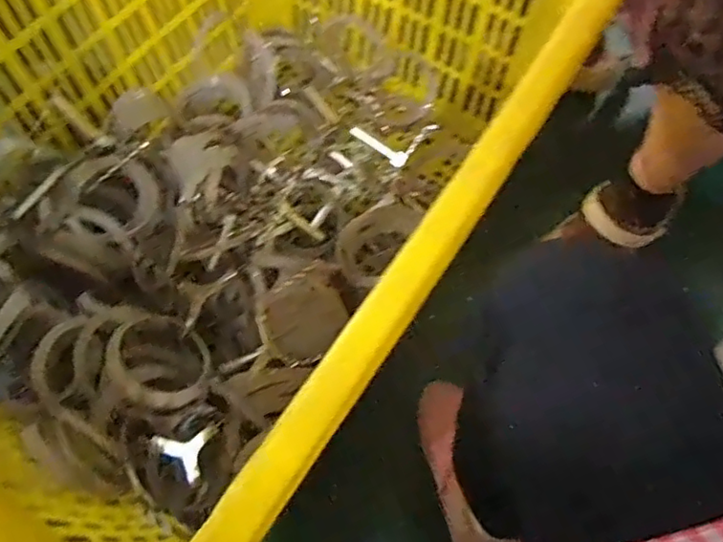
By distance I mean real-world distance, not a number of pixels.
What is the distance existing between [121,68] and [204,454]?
542mm

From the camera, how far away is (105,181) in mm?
764

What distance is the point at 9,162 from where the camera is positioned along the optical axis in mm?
745

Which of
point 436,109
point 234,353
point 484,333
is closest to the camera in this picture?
point 234,353

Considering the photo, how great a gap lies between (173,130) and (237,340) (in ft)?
1.217

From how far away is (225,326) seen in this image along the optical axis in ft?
2.505

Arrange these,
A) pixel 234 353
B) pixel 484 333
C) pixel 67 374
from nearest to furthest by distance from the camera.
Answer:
pixel 67 374, pixel 234 353, pixel 484 333

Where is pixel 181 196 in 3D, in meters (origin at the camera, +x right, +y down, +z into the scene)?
(-0.235, -0.097, 0.785)

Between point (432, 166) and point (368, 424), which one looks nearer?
point (368, 424)

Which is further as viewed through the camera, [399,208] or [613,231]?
[399,208]

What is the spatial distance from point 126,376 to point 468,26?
648 millimetres

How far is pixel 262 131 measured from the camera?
96.1cm

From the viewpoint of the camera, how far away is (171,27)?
890 mm

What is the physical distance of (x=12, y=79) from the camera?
712mm

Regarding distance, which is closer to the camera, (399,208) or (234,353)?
(234,353)

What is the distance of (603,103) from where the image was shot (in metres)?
1.053

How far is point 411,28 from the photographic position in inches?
36.33

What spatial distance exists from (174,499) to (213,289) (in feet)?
0.821

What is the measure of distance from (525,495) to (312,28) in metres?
0.767

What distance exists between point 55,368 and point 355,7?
67.6cm

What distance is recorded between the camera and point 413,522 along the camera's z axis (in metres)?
0.751

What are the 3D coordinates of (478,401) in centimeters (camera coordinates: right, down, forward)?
(15.8, 17.6, 83.6)

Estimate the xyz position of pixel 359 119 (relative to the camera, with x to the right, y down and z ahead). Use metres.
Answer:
(-0.004, -0.241, 0.975)
